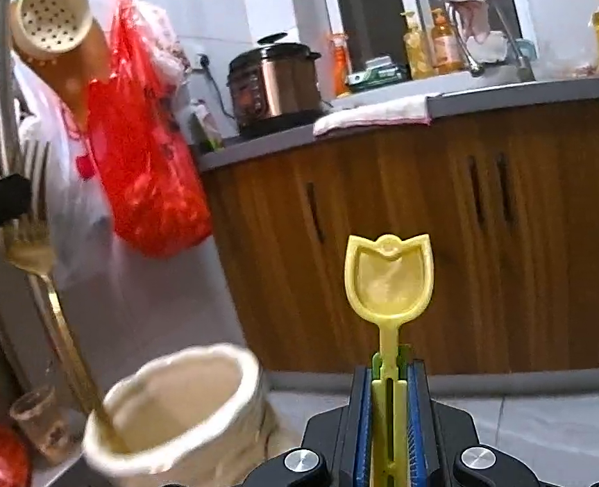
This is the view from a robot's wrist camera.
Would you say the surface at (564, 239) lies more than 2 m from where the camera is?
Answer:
no
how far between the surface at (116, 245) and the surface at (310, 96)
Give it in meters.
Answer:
roughly 0.698 m
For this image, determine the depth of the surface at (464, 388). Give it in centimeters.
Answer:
roughly 104.7 cm
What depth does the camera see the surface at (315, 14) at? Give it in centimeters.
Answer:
roughly 156.9 cm
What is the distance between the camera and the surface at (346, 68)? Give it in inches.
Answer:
roughly 63.3 in
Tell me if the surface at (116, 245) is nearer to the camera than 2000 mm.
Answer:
yes
